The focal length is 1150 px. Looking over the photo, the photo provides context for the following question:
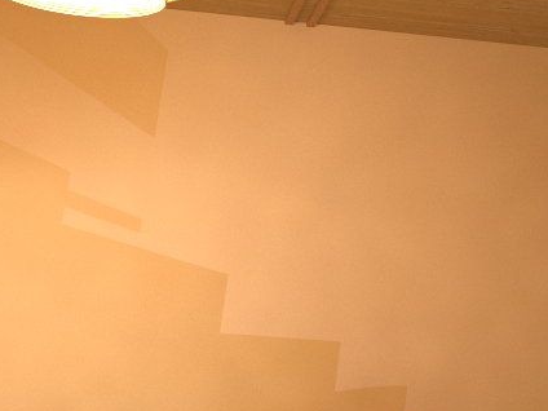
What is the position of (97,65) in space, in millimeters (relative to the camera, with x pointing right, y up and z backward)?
(-1011, 799, -6594)

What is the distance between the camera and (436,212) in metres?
6.73

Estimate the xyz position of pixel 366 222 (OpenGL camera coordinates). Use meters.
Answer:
(0.53, -0.10, -6.69)

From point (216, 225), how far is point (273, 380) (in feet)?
3.12

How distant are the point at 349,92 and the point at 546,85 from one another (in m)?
1.15

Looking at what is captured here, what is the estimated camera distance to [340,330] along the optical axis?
21.7 feet

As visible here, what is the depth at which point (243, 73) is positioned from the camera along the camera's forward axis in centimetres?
667

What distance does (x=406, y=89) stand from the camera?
6.77 meters

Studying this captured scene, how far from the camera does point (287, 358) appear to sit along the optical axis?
658 cm

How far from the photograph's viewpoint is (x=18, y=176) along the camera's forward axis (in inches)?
256

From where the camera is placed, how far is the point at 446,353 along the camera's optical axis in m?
6.68

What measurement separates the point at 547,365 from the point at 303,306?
147cm

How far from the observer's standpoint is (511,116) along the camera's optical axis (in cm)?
681

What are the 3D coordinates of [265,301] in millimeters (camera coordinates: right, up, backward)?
(-49, -555, -6593)

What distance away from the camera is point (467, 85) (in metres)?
6.80

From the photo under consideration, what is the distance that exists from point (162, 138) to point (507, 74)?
2034 millimetres

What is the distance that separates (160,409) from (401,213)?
1.79 meters

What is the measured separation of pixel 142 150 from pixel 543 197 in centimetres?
234
